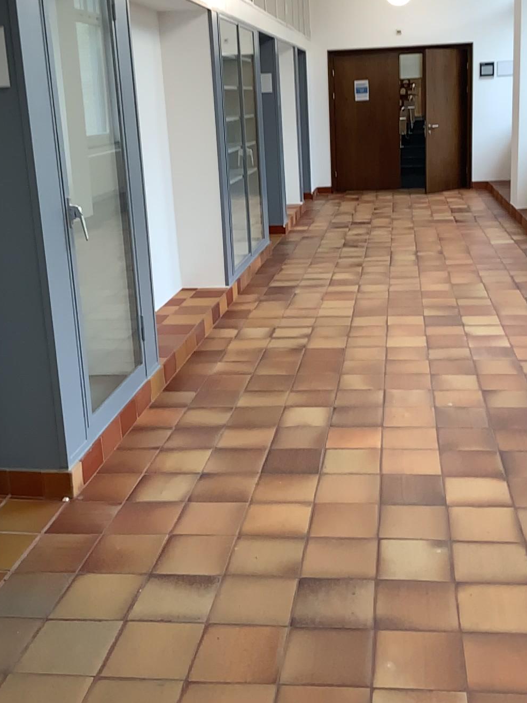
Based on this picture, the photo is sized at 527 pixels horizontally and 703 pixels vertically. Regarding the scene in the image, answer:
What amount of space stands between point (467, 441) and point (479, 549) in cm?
91

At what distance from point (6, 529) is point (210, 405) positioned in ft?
4.53

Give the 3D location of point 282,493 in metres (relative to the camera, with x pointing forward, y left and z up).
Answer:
(3.38, -0.08, -0.55)

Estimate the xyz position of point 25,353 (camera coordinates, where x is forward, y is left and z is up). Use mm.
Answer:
(3366, 920, -3)

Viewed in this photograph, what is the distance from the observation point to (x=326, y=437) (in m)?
3.89

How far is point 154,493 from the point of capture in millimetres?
3444

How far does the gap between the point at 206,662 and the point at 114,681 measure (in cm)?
25

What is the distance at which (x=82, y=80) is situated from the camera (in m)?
4.15

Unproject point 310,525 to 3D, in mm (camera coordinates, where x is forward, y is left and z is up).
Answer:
(3120, -172, -622)

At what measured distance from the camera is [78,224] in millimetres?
3986

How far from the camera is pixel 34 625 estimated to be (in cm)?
263

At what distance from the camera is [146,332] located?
14.9 feet

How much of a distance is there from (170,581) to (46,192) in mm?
1464

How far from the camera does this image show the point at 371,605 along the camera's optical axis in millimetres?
2625

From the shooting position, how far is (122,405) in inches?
165

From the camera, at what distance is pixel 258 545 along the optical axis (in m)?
3.01
